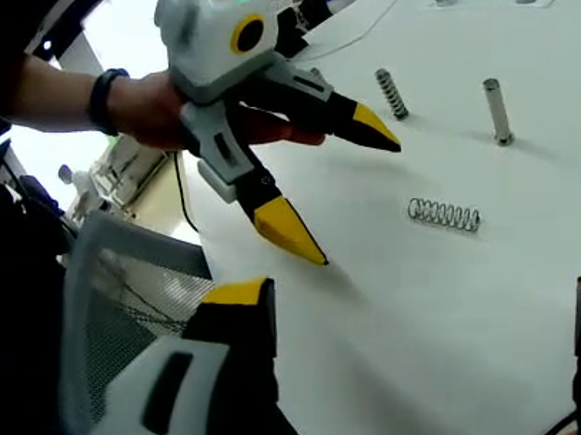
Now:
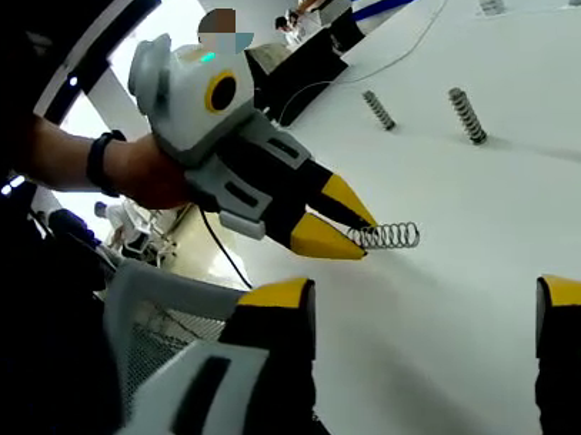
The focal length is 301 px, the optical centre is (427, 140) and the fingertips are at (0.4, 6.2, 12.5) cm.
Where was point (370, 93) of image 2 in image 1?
[316, 70]
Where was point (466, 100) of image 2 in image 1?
[390, 80]
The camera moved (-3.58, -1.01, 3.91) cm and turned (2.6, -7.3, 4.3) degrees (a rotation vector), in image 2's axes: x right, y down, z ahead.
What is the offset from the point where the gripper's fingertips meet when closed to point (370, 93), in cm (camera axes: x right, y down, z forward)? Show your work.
Same point in image 1: (316, 70)
Lens distortion: too large to triangulate
Depth by eye: about 35.2 cm
Right of the camera: about -6.8 cm
Down from the camera: about -5.7 cm
Offset = (right, down, depth) - fingertips = (-6.8, -5.7, 35.2) - (0.4, 6.2, 12.5) = (-7.2, -11.9, 22.7) cm
If I closed now, would that point be between the fingertips? no
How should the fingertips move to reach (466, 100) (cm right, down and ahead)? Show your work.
Same point in image 1: (390, 80)
Lens distortion: small
Without the rotation = (390, 80) rotated by (-2.6, 7.3, -4.3) degrees = (425, 96)
Parallax in x = 425 - 466 = -41 px
Pixels from centre = 425 - 427 = -2 px
Depth = (focal length * move right - pixels from centre * move ahead) / parallax = (301 * (-3.58) - (-2) * 3.91) / (-41) = (-1077.58 - (-7.82)) / (-41) = -1069.76 / (-41) = 26.1 cm
Right of the camera = (x - centre x) * depth / focal length = (466 - 427) * 26.1 / 301 = 3.4 cm
Down from the camera = (y - centre y) * depth / focal length = (100 - 140) * 26.1 / 301 = -3.5 cm
Offset = (right, down, depth) - fingertips = (3.4, -3.5, 26.1) - (0.4, 6.2, 12.5) = (3.0, -9.7, 13.6) cm
If I closed now, would that point be between the fingertips? no
